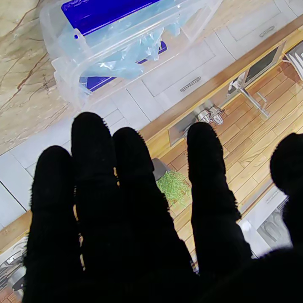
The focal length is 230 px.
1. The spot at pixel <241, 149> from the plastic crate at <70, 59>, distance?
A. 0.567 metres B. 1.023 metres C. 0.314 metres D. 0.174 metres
A
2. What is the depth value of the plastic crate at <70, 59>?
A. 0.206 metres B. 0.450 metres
A
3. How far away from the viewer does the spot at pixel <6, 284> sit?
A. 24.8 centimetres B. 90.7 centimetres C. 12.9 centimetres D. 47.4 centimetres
D
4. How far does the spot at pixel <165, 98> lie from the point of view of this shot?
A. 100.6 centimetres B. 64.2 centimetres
B
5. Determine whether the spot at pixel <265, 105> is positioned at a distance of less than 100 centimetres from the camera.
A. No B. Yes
B
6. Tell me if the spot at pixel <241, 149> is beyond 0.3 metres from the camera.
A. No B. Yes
B
